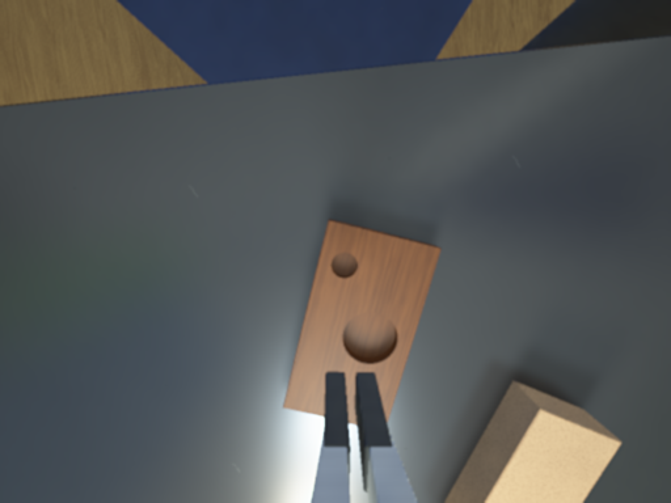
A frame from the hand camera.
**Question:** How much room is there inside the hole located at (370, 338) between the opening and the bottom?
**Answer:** 10 millimeters

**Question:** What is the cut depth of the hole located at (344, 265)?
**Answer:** 7 millimeters

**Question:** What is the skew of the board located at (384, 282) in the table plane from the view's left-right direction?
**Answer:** 76 degrees

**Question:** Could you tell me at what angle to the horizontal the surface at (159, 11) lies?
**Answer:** 90 degrees

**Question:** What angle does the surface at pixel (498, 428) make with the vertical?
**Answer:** 0 degrees

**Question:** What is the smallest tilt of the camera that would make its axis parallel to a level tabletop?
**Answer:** 81 degrees

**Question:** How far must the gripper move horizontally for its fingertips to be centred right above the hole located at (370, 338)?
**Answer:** 18 millimeters

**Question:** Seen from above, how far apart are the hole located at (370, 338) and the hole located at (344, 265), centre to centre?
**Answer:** 57 millimeters

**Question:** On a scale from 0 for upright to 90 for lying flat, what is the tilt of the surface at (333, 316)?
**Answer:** 90 degrees

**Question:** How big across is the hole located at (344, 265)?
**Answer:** 18 millimeters

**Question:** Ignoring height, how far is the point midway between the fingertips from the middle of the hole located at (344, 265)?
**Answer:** 45 millimeters

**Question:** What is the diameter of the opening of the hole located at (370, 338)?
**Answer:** 40 millimeters

